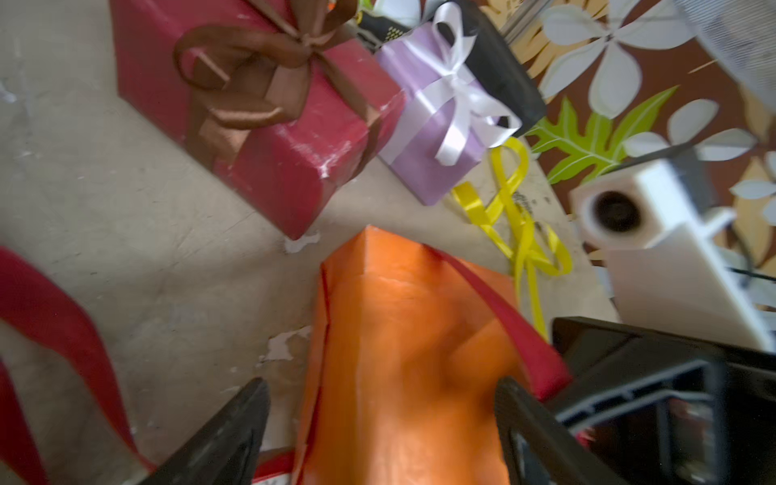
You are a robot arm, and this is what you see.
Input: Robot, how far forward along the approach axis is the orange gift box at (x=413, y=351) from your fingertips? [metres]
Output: Estimated 0.033 metres.
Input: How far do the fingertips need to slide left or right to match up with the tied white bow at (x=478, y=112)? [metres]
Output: Approximately 0.088 metres to the right.
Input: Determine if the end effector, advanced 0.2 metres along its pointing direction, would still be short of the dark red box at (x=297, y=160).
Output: No.
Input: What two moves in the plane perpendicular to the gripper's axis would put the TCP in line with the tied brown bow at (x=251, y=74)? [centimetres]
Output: The gripper should go 7.0 centimetres to the left and 9.6 centimetres up.
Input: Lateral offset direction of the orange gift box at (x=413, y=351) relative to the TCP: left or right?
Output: The answer is right.
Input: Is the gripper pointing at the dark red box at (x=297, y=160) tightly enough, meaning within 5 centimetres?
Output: No.
